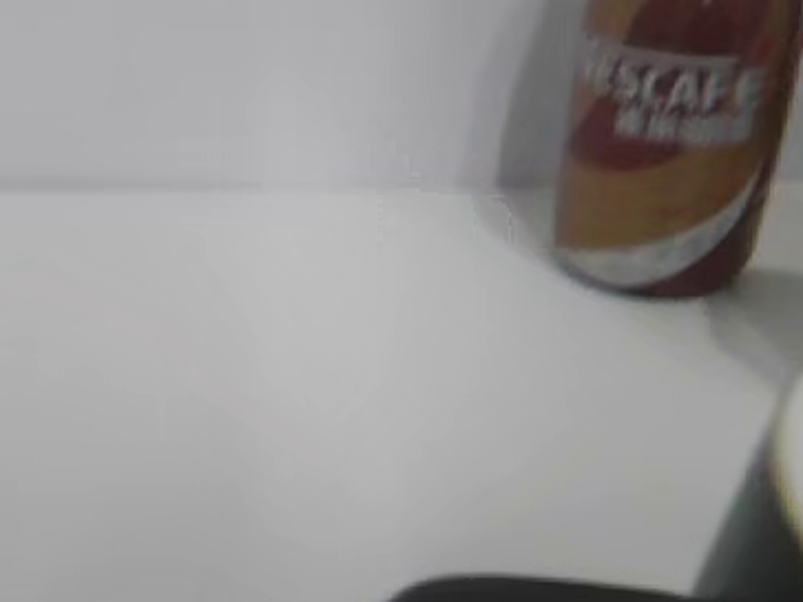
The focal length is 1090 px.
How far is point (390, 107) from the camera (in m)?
0.350
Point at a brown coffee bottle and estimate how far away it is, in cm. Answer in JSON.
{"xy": [678, 120], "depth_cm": 26.8}
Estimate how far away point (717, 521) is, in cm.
21.7
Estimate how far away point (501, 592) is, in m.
0.087
